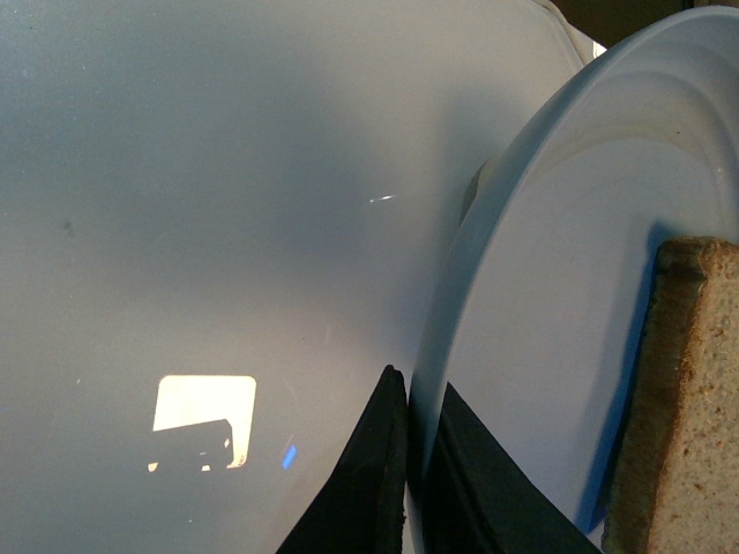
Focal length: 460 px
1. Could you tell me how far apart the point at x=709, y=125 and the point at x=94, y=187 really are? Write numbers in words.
thirty-three centimetres
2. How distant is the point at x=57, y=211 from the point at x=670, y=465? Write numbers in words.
thirty-four centimetres
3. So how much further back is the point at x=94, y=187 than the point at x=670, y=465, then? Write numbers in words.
sixteen centimetres
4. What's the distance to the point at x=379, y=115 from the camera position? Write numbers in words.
forty-three centimetres
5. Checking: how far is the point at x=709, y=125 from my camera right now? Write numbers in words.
fifteen centimetres
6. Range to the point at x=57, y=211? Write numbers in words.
twenty-nine centimetres
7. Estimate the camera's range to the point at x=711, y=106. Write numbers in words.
fifteen centimetres
